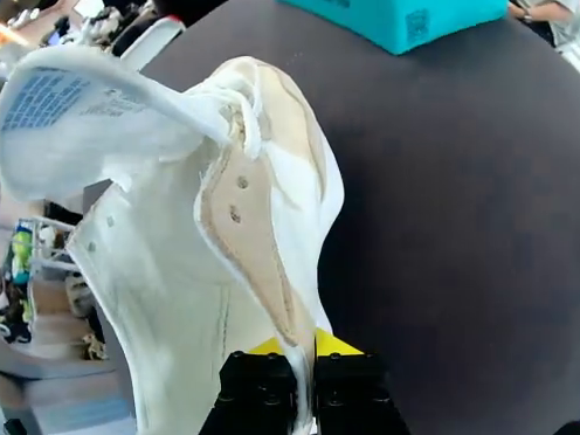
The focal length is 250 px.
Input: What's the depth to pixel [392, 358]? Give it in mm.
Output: 168mm
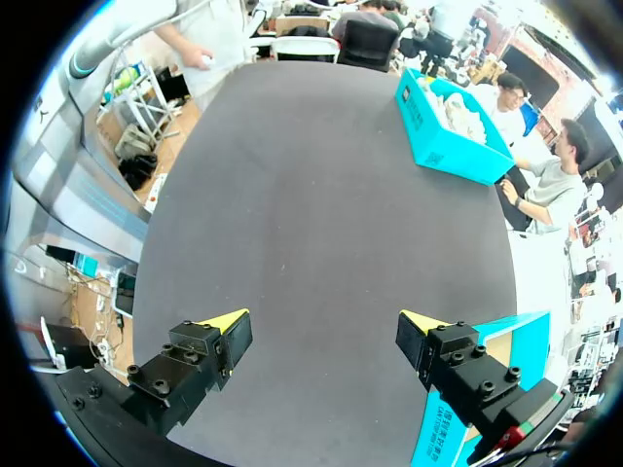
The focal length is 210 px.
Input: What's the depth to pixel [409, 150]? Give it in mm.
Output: 489mm
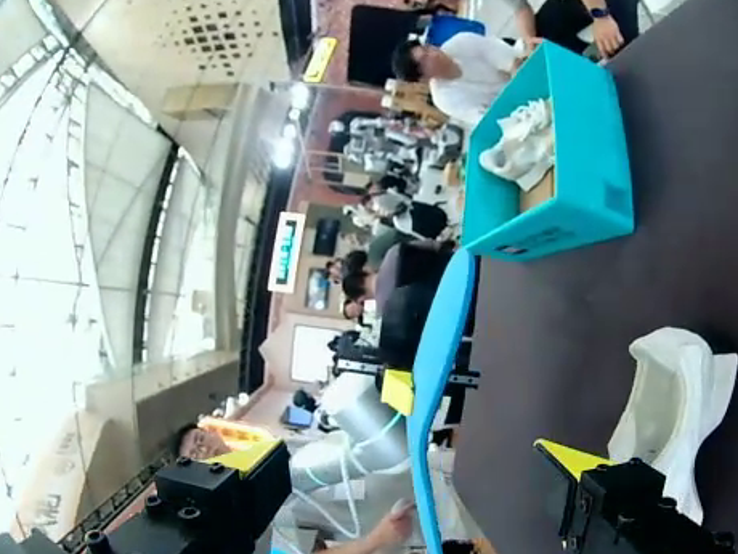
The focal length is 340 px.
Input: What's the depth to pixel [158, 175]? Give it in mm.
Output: 5202mm
